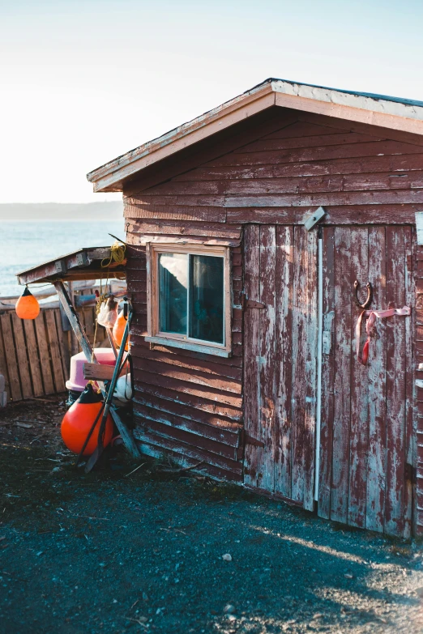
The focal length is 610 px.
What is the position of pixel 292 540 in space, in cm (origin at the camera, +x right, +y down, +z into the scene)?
(74, 203, 552)

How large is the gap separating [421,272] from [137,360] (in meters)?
3.86

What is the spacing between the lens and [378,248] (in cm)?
525

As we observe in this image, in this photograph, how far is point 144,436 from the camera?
7645 mm

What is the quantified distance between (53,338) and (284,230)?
622 cm

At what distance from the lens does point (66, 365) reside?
11.1 meters

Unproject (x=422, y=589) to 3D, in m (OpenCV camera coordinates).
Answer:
(1.61, 2.09, 4.65)

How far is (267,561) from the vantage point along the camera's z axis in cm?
518

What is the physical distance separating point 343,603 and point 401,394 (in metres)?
1.74

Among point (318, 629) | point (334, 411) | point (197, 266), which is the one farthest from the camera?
point (197, 266)

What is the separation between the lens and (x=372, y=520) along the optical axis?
5.50 meters

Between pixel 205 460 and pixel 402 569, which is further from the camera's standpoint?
pixel 205 460

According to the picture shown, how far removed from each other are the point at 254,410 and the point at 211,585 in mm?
1980

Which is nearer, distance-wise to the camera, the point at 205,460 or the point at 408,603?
the point at 408,603

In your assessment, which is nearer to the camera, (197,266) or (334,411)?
(334,411)

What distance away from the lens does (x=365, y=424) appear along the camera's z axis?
17.9 ft

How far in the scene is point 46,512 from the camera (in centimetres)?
618

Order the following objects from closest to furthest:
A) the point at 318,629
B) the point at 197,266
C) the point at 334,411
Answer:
1. the point at 318,629
2. the point at 334,411
3. the point at 197,266

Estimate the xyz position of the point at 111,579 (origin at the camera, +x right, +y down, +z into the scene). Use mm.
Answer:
(-814, 2136, 4957)

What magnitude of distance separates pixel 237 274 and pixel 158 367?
1727 millimetres

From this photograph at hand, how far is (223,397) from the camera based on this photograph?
6.64m

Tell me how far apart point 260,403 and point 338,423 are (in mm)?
945

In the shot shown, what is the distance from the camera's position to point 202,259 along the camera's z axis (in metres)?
6.71
